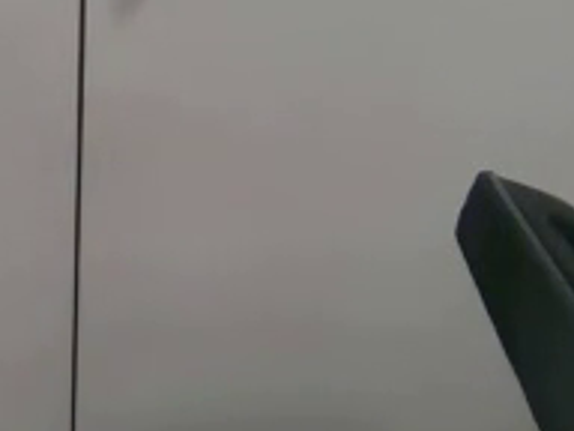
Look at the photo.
The camera sees the cabinet doors at (82,64) at a depth of 49 centimeters.
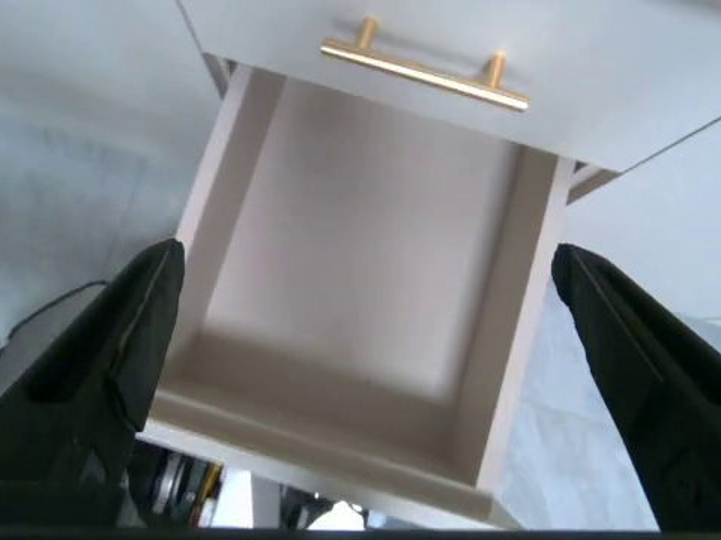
The camera sees the pulled-out drawer at (307,381) at a depth of 59 centimeters.
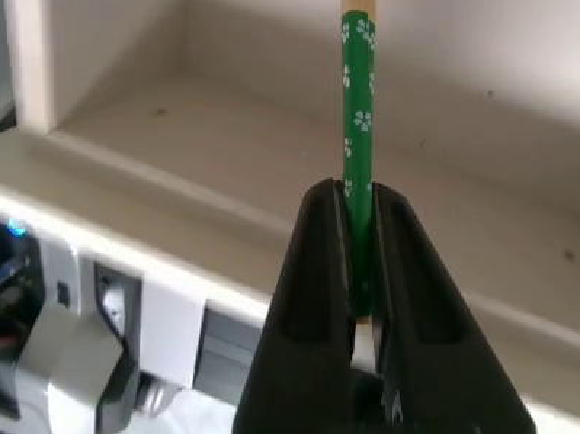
The camera sees point (106,55) at a depth of 27 centimeters.
